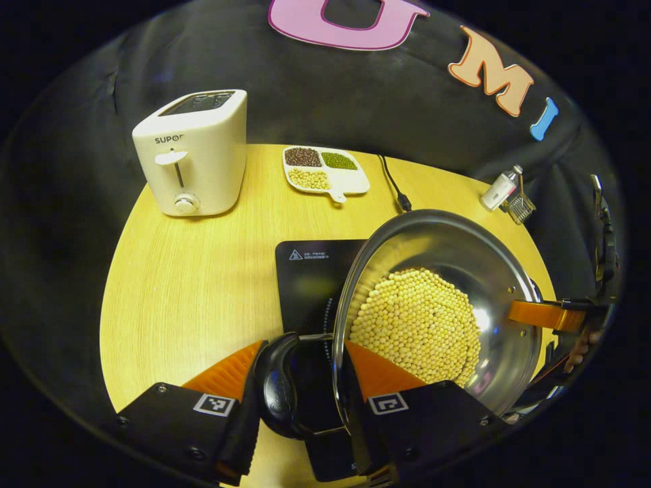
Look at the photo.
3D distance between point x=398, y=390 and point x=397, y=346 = 106 millimetres
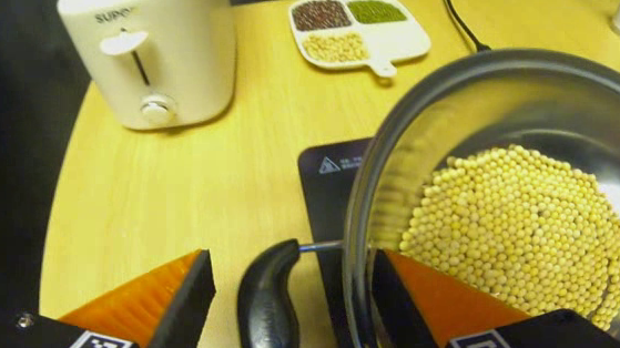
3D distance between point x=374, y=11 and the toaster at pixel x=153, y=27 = 297 millimetres
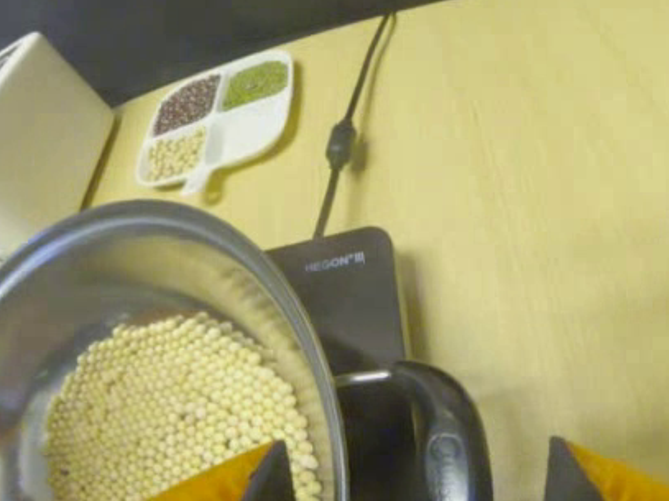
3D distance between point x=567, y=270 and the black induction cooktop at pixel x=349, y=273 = 130 millimetres
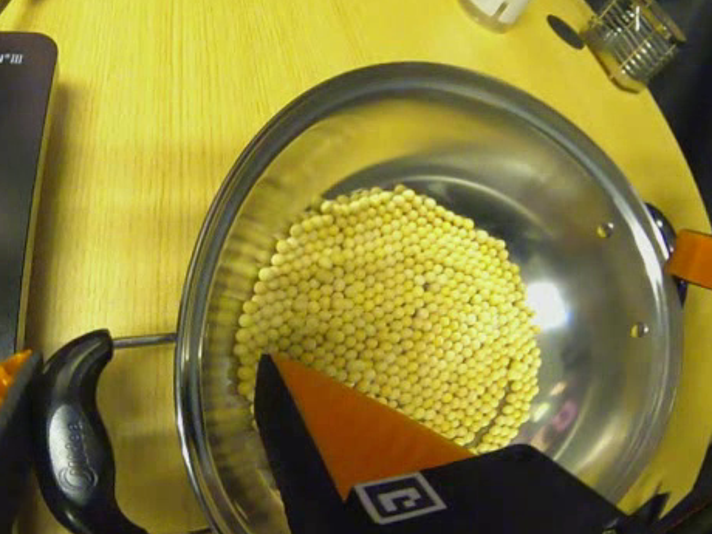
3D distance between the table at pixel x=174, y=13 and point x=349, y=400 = 278 millimetres
